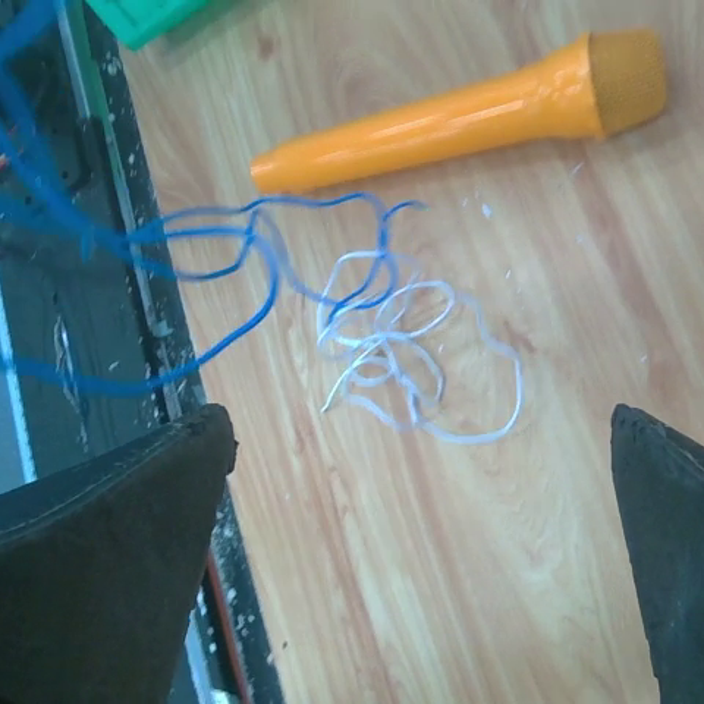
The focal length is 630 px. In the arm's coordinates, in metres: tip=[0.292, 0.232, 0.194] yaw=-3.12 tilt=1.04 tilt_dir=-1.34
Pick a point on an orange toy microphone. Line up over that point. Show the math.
Orange toy microphone: at (585, 94)
Going straight down, the gripper lands at: (549, 425)
Offset right in the picture ≈ 0.028 m
Offset up in the picture ≈ 0.149 m
Picture right, in the arm's axes = (cos(yaw), sin(yaw)) = (cos(-3.12), sin(-3.12)) = (-1.000, -0.022)
Picture up, in the arm's axes = (-sin(yaw), cos(yaw)) = (0.022, -1.000)
Move = offset right × picture right + offset up × picture up = 0.028 × (-1.000, -0.022) + 0.149 × (0.022, -1.000) = (-0.025, -0.150) m
New position = tip + move = (0.292, 0.232) + (-0.025, -0.150) = (0.267, 0.082) m
Distance to move = √((-0.025)² + (-0.150)²) = 0.152 m
Lined up to begin with (within 0.02 m)? 0.152 ≥ 0.02, so no
